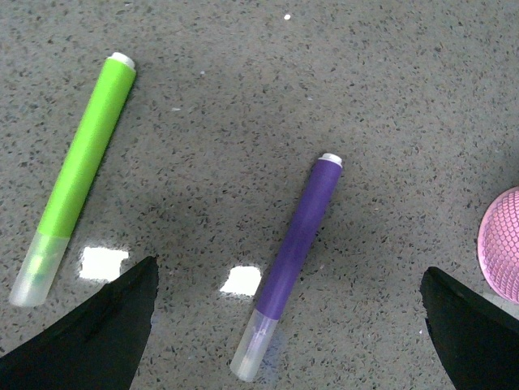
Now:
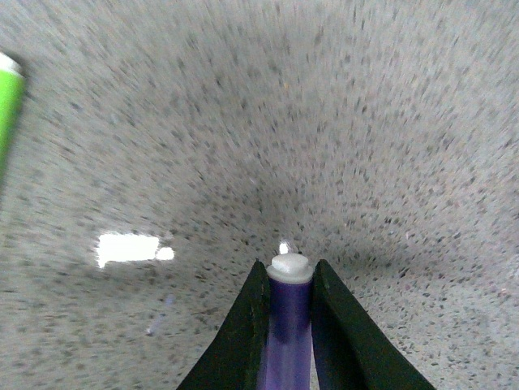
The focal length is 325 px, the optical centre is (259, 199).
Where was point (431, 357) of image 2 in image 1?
[402, 304]
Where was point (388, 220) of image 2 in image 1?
[376, 199]
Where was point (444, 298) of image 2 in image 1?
[414, 261]
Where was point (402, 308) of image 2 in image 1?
[383, 264]
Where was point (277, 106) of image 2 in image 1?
[304, 111]
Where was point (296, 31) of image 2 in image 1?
[320, 62]
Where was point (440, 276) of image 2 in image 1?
[411, 244]
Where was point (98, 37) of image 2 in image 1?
[189, 51]
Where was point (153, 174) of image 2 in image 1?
[216, 147]
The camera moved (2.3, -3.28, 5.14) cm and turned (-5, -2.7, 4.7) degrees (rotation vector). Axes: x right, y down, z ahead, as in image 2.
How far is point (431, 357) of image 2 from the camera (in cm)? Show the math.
Match in image 1: (402, 304)
Lens distortion: small
Without the rotation = (402, 304) rotated by (5, 2.7, -4.7) degrees = (424, 263)
Disparity in y = 263 - 357 = -94 px
Pixels from centre = 263 - 199 = 64 px
Depth = (focal length * move down - pixels from centre * move ahead) / disparity = (325 * (-3.28) - 64 * 5.14) / (-94) = (-1066 - 328.96) / (-94) = -1394.96 / (-94) = 14.8 cm
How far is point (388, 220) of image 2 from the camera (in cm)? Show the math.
Match in image 1: (376, 199)
Lens distortion: small
Without the rotation = (376, 199) rotated by (5, 2.7, -4.7) degrees = (393, 160)
Disparity in y = 160 - 220 = -60 px
Pixels from centre = 160 - 199 = -39 px
Depth = (focal length * move down - pixels from centre * move ahead) / disparity = (325 * (-3.28) - (-39) * 5.14) / (-60) = (-1066 - (-200.46)) / (-60) = -865.54 / (-60) = 14.4 cm
